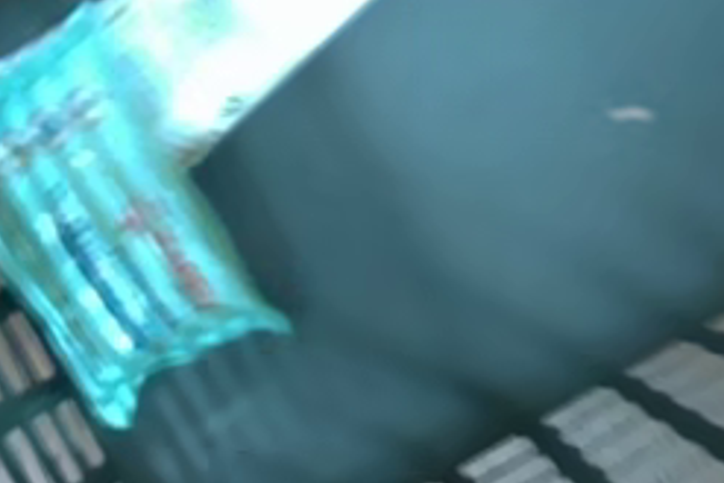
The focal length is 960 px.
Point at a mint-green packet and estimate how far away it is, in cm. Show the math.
Location: (80, 206)
Opposite edges: (1, 79), (176, 363)
Size in the image = √((176 - 1)² + (363 - 79)²) = 334 px
Actual size ≈ 11.1 cm
Depth = focal length × actual size / size in the image = 960 × 11.1 / 334 = 31.9 cm
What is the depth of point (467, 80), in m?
0.367
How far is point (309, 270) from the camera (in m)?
0.367
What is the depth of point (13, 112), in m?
0.312
